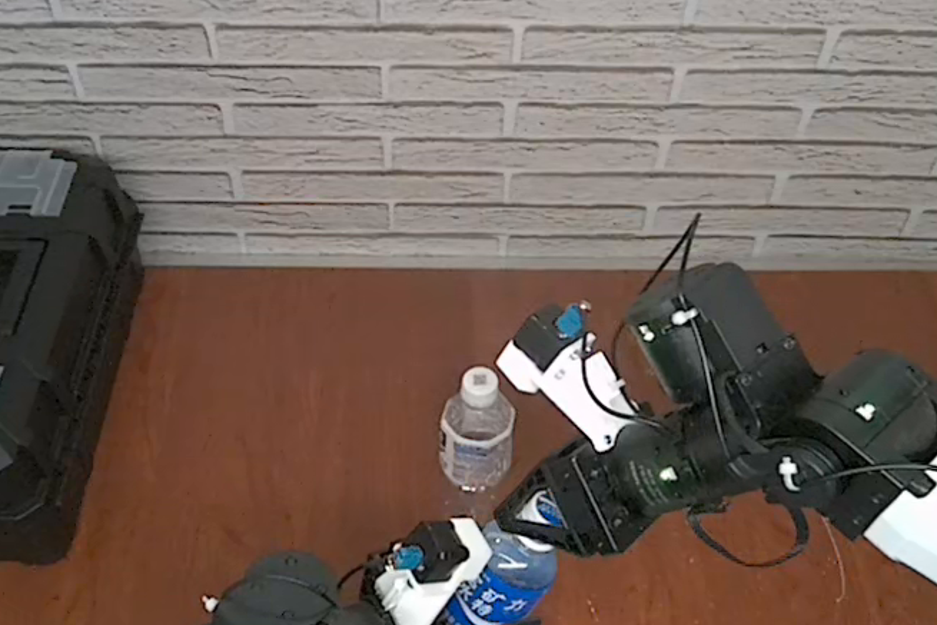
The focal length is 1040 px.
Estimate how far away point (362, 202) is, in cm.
121.0
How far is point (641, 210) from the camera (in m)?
1.212
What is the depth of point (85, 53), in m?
1.055
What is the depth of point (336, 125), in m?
1.123
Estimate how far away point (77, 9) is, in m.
1.014
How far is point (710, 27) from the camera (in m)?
1.036
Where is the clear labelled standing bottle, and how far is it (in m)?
(478, 436), 0.871 m
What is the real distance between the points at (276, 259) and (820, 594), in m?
0.714
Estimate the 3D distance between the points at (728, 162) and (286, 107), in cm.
49.1
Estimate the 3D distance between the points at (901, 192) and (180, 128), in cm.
81.6
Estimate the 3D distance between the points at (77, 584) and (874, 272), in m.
0.956
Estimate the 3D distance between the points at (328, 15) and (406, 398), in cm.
39.7
